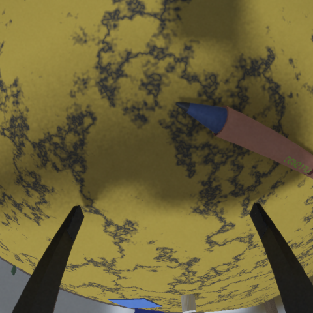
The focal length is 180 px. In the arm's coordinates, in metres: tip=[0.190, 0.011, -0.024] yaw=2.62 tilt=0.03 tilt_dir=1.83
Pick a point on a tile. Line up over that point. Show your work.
Tile: at (135, 302)
Where the gripper would land: (166, 203)
Gap right in the picture ≈ -0.057 m
Gap up in the picture ≈ -0.272 m
Picture right, in the arm's axes = (cos(yaw), sin(yaw)) = (cos(2.62), sin(2.62)) = (-0.867, 0.498)
Picture up, in the arm's axes = (-sin(yaw), cos(yaw)) = (-0.498, -0.867)
Move = gap right × picture right + gap up × picture up = -0.057 × (-0.867, 0.498) + (-0.272) × (-0.498, -0.867) = (0.185, 0.207) m
Target = tip + move = (0.190, 0.011) + (0.185, 0.207) = (0.375, 0.218) m
Length of the move = √(0.185² + 0.207²) = 0.278 m
Lined up to begin with (within 0.02 m)? 0.278 ≥ 0.02, so no
